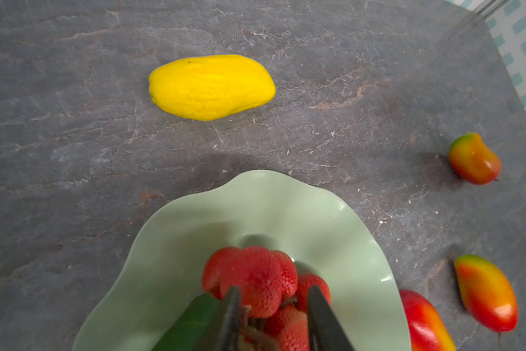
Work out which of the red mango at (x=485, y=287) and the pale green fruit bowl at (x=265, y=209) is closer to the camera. Should be the pale green fruit bowl.
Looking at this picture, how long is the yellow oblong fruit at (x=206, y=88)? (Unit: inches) It's 4.8 in long.
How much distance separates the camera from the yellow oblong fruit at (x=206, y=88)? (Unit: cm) 19.2 cm or so.
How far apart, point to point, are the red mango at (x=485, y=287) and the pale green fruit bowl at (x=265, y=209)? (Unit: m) ~0.292 m
